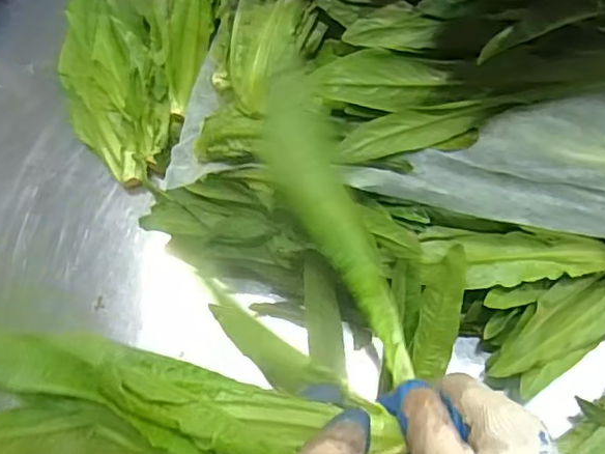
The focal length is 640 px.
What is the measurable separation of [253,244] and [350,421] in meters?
0.208

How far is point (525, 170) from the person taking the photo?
410mm

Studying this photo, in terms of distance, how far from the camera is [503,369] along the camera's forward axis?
0.439 m

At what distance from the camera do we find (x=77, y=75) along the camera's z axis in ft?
2.024

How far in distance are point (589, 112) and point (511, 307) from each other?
146 mm

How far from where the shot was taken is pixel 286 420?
0.318 metres

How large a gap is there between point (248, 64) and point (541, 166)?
8.25 inches

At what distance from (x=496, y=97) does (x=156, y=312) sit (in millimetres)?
324

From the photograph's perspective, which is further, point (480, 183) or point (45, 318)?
point (45, 318)

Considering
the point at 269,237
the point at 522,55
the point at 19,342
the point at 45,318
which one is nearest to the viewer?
the point at 19,342

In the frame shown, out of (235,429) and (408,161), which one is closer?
(235,429)

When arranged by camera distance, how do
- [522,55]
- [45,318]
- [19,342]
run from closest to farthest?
[19,342]
[522,55]
[45,318]

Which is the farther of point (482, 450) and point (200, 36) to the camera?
point (200, 36)

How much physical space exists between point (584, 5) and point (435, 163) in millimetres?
128

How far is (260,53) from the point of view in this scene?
0.440 m

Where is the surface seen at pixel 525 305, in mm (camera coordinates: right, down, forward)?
(163, 57, 458)

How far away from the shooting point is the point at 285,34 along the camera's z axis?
437 millimetres

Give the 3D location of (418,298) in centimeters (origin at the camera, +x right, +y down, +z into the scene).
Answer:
(8.0, 4.9, 44.0)

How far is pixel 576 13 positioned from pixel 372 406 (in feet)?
0.767

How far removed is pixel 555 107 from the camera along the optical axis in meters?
0.405

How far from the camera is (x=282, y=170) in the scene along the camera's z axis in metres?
0.377

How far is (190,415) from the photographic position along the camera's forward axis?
0.293 metres

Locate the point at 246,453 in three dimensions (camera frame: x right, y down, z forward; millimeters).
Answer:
(-26, 105, 298)
